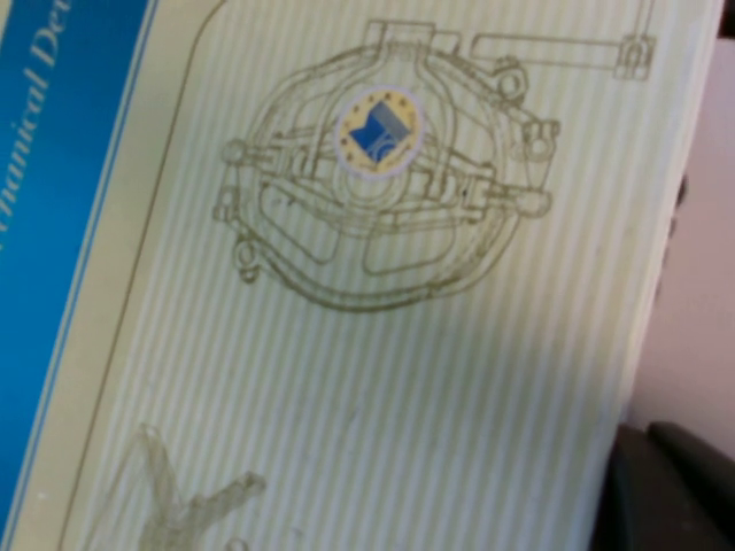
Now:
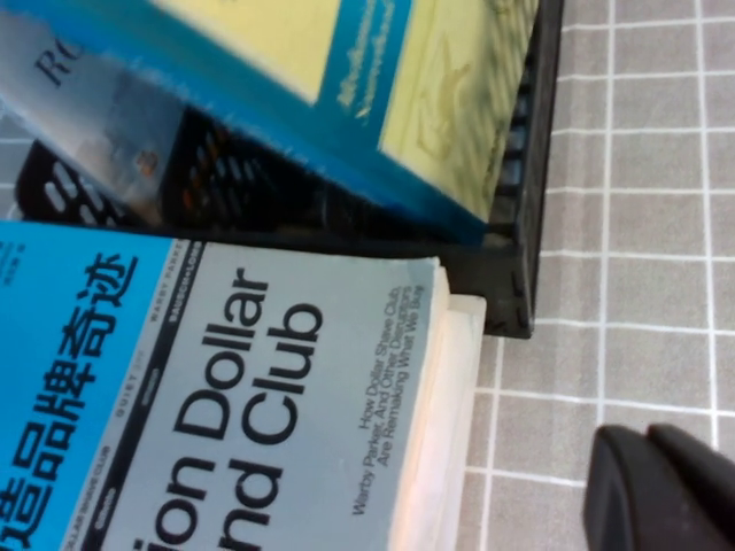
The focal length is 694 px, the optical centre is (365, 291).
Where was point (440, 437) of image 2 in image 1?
out of view
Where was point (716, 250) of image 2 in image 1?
out of view
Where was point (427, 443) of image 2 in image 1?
out of view
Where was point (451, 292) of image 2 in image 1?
out of view
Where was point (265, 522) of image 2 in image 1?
out of view
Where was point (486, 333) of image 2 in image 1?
out of view
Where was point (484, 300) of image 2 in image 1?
out of view
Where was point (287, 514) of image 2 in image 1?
out of view
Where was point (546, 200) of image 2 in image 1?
out of view
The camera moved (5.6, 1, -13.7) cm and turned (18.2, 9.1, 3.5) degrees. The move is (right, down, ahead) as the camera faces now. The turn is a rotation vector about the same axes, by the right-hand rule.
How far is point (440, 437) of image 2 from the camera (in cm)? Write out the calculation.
In image 1: out of view, so can't triangulate
Depth by eye ≈ 26.7 cm
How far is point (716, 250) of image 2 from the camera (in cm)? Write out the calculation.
In image 1: out of view, so can't triangulate
Depth by eye ≈ 35.2 cm
